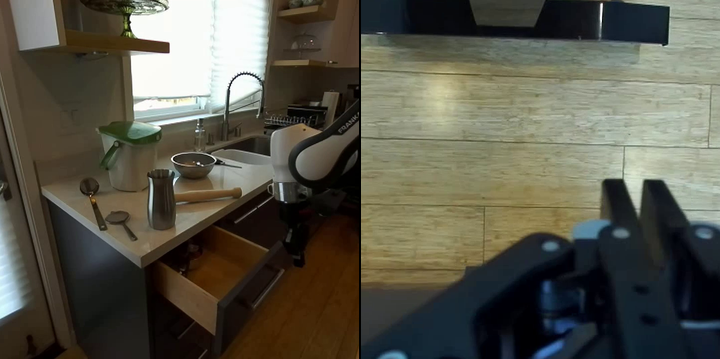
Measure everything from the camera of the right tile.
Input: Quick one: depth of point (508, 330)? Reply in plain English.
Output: Point (508, 330) has a depth from the camera of 10.5 centimetres.
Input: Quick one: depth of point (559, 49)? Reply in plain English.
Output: Point (559, 49) has a depth from the camera of 103.0 centimetres.
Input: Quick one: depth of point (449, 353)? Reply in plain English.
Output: Point (449, 353) has a depth from the camera of 8.8 centimetres.
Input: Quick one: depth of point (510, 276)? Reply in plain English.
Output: Point (510, 276) has a depth from the camera of 10.9 centimetres.
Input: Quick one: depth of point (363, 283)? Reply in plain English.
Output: Point (363, 283) has a depth from the camera of 105.2 centimetres.
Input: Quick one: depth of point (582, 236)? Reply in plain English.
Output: Point (582, 236) has a depth from the camera of 13.6 centimetres.
